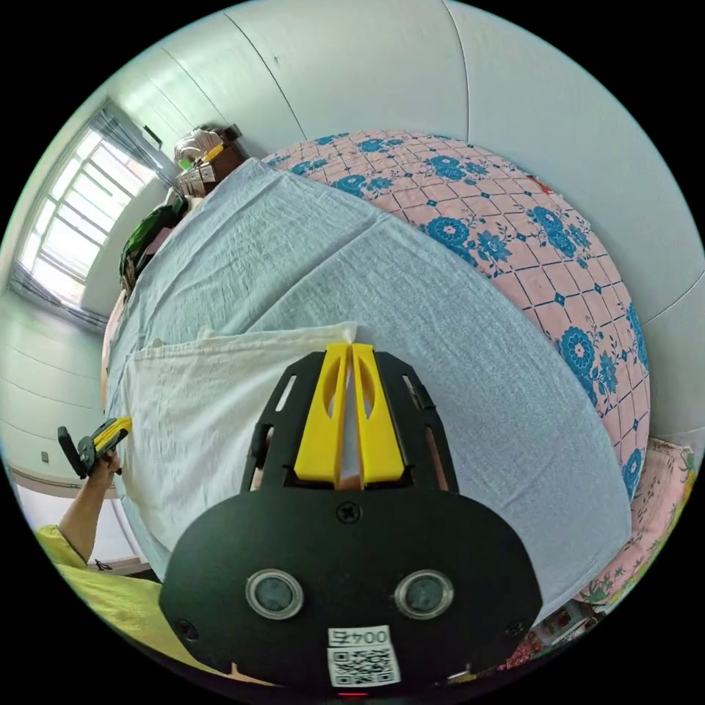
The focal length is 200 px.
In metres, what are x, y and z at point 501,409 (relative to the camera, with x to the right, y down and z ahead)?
(0.131, 0.045, 0.152)

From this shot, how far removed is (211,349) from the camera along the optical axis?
0.787 ft

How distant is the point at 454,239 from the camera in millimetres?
207

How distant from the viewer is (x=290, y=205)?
0.300 metres

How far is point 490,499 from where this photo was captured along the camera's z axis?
0.437 feet

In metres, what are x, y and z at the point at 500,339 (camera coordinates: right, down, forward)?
(0.140, -0.018, 0.166)

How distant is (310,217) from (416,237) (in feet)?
0.564

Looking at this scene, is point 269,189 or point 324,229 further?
point 269,189

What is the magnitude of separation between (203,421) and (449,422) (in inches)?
11.49

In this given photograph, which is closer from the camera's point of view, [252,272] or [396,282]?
[396,282]

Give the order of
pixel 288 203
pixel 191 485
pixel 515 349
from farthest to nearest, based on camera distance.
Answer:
pixel 288 203, pixel 191 485, pixel 515 349

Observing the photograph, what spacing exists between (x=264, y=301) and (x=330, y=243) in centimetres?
11.5

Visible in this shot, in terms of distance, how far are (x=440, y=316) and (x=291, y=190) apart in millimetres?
382

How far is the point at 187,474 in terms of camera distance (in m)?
0.212

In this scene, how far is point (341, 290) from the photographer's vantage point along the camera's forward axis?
8.75 inches

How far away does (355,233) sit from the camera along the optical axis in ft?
0.782

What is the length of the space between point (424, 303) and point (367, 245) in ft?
0.344

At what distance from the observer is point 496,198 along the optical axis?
20.6 centimetres

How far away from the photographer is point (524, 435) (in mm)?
139

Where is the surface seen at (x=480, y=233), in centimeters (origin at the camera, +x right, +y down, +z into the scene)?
(15.9, -15.7, 20.0)

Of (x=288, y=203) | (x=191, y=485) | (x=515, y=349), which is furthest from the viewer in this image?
(x=288, y=203)

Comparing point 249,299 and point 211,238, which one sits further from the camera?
point 211,238

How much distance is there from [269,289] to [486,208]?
327 mm
